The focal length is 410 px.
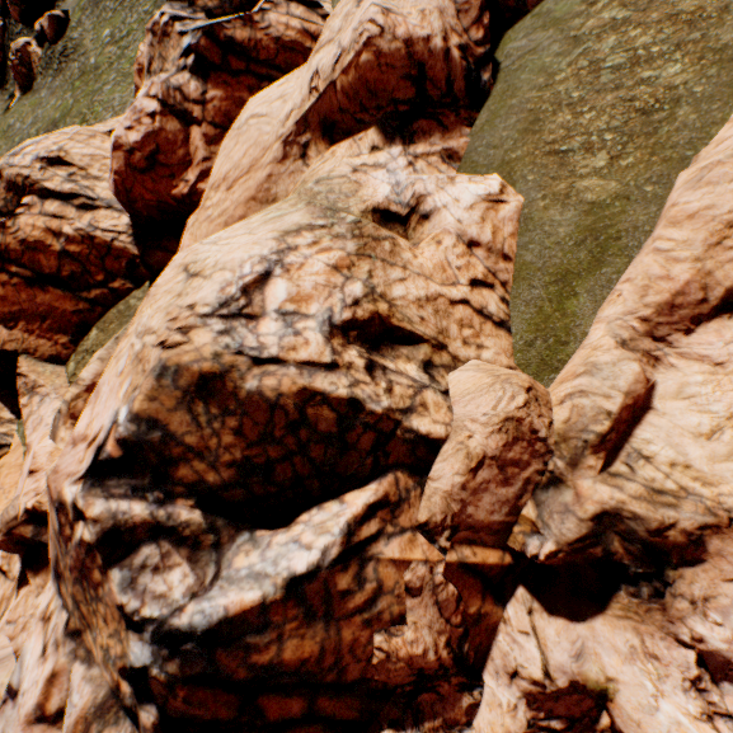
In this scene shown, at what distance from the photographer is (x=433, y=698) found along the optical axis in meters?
7.41

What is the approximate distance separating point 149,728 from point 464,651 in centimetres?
563

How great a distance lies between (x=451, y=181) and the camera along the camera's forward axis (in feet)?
41.9

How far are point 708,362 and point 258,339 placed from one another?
822 centimetres

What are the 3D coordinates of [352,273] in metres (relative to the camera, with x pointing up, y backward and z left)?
(2.05, -9.14, 0.30)

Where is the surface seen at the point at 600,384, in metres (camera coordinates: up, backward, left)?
(-0.34, -7.49, -4.35)

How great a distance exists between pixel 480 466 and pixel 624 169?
915 centimetres

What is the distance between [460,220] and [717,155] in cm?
571

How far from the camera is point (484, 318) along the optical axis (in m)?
10.7

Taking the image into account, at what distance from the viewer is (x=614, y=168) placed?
1103 centimetres

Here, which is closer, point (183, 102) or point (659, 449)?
point (659, 449)

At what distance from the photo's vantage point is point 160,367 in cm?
755

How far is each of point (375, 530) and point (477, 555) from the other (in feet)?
6.78

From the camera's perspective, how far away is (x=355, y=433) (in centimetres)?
753

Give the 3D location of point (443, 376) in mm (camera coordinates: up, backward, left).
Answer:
(-243, -9089, -1746)

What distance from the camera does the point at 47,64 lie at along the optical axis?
50.9 m

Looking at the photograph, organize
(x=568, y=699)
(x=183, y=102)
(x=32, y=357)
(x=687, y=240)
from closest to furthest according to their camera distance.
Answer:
1. (x=568, y=699)
2. (x=687, y=240)
3. (x=183, y=102)
4. (x=32, y=357)

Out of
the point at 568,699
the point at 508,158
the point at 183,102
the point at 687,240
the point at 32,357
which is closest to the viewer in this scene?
the point at 568,699

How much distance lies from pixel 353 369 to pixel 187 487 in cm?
391

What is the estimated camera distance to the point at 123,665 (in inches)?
281

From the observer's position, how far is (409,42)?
13509 mm

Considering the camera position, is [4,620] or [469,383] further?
[4,620]
